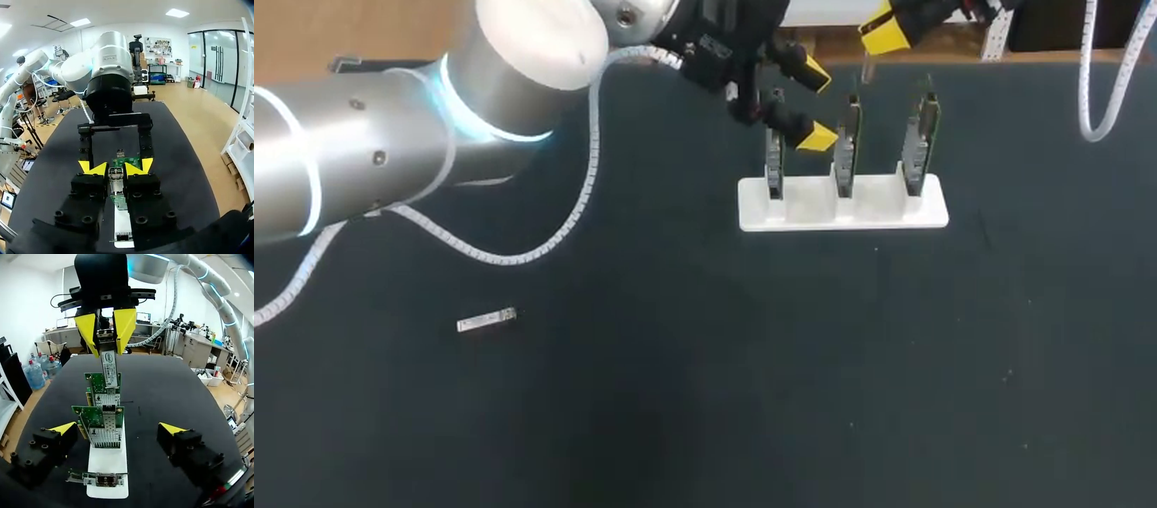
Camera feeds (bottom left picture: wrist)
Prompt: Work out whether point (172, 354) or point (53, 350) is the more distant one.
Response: point (172, 354)

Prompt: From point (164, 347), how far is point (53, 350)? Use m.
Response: 2.44

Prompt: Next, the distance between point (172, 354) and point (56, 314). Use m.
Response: 3.24

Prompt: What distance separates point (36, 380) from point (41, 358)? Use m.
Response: 0.39

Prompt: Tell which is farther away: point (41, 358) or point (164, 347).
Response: point (164, 347)

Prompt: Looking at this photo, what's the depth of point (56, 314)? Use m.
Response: 2.24

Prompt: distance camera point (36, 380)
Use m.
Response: 1.32

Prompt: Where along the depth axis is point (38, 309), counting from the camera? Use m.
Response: 1.49

